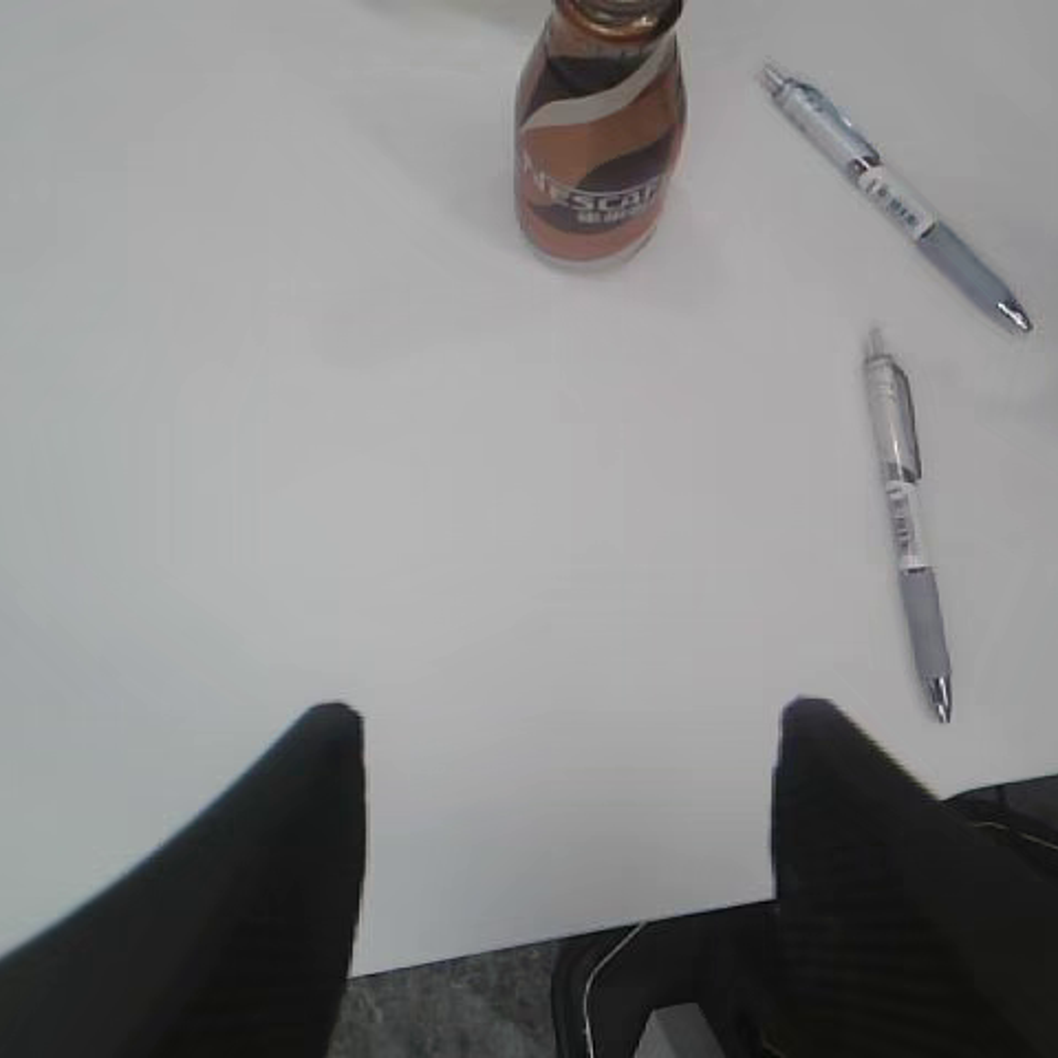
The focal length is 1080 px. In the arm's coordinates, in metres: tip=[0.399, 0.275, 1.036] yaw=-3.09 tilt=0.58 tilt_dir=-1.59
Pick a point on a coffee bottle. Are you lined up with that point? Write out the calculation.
Coffee bottle: at (602, 104)
Where the gripper would land: (524, 742)
Gap right in the picture ≈ 0.019 m
Gap up in the picture ≈ 0.187 m
Picture right, in the arm's axes = (cos(yaw), sin(yaw)) = (cos(-3.09), sin(-3.09)) = (-0.999, -0.052)
Picture up, in the arm's axes = (-sin(yaw), cos(yaw)) = (0.052, -0.999)
Move = gap right × picture right + gap up × picture up = 0.019 × (-0.999, -0.052) + 0.187 × (0.052, -0.999) = (-0.009, -0.188) m
Target = tip + move = (0.399, 0.275) + (-0.009, -0.188) = (0.390, 0.087) m
Distance to move = √((-0.009)² + (-0.188)²) = 0.188 m
Lined up (within 0.02 m)? 0.188 ≥ 0.02, so no
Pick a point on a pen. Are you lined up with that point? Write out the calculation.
Pen: at (799, 100)
Where the gripper would land: (524, 742)
Gap right in the picture ≈ 0.107 m
Gap up in the picture ≈ 0.255 m
Picture right, in the arm's axes = (cos(yaw), sin(yaw)) = (cos(-3.09), sin(-3.09)) = (-0.999, -0.052)
Picture up, in the arm's axes = (-sin(yaw), cos(yaw)) = (0.052, -0.999)
Move = gap right × picture right + gap up × picture up = 0.107 × (-0.999, -0.052) + 0.255 × (0.052, -0.999) = (-0.094, -0.260) m
Target = tip + move = (0.399, 0.275) + (-0.094, -0.260) = (0.305, 0.015) m
Distance to move = √((-0.094)² + (-0.260)²) = 0.276 m
Lined up (within 0.02 m)? 0.276 ≥ 0.02, so no
